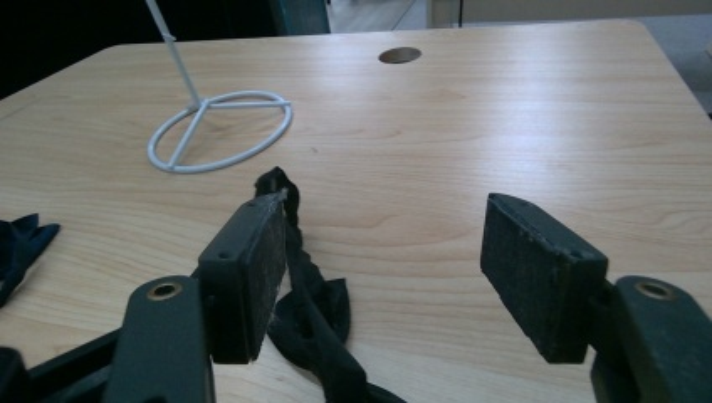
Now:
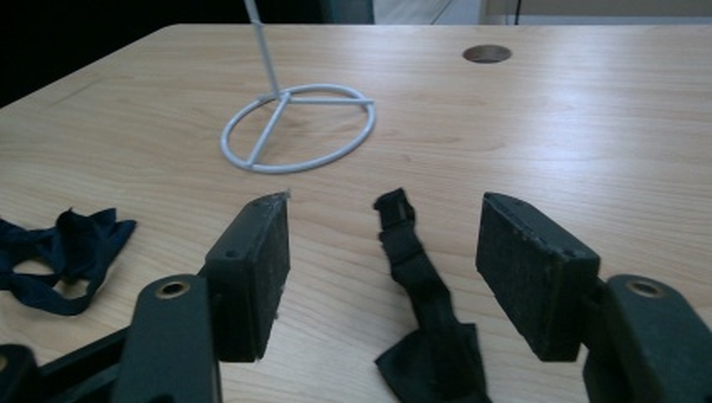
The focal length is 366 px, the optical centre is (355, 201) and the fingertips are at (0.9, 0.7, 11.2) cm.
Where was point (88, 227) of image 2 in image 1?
[7, 232]
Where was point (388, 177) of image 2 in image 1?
[296, 167]
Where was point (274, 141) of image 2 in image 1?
[197, 145]
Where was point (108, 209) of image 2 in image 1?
[30, 215]
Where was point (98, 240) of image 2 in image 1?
[16, 244]
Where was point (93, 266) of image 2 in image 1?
[10, 267]
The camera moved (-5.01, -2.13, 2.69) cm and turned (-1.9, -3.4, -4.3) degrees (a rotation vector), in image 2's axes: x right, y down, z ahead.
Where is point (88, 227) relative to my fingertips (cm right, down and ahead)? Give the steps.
Same point in image 1: (7, 232)
Lens distortion: small
Corrected for the turn = (7, 232) rotated by (1.9, 3.4, 4.3) degrees = (46, 195)
Shift in x = 46 − 88 = -42 px
Pixels from centre = 46 − 355 = -309 px
Depth = (focal length × move right − pixels from centre × move ahead) ÷ shift = (366 × (-5.01) − (-309) × 2.69) ÷ (-42) = (-1833.66 − (-831.21)) ÷ (-42) = -1002.45 ÷ (-42) = 23.9 cm
Right of the camera = (x − centre x) × depth ÷ focal length = (88 − 355) × 23.9 ÷ 366 = -17.4 cm
Down from the camera = (y − centre y) × depth ÷ focal length = (227 − 201) × 23.9 ÷ 366 = 1.7 cm
Offset = (right, down, depth) − fingertips = (-17.4, 1.7, 23.9) − (0.9, 0.7, 11.2) = (-18.3, 1.0, 12.7) cm
Between the fingers? no
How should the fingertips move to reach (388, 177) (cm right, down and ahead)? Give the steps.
Same point in image 1: (296, 167)
Lens distortion: small
Corrected for the turn = (296, 167) rotated by (1.9, 3.4, 4.3) degrees = (321, 152)
Shift in x = 321 − 388 = -67 px
Pixels from centre = 321 − 355 = -34 px
Depth = (focal length × move right − pixels from centre × move ahead) ÷ shift = (366 × (-5.01) − (-34) × 2.69) ÷ (-67) = (-1833.66 − (-91.46)) ÷ (-67) = -1742.2 ÷ (-67) = 26.0 cm
Right of the camera = (x − centre x) × depth ÷ focal length = (388 − 355) × 26.0 ÷ 366 = 2.3 cm
Down from the camera = (y − centre y) × depth ÷ focal length = (177 − 201) × 26.0 ÷ 366 = -1.7 cm
Offset = (right, down, depth) − fingertips = (2.3, -1.7, 26.0) − (0.9, 0.7, 11.2) = (1.4, -2.4, 14.8) cm
Between the fingers? no
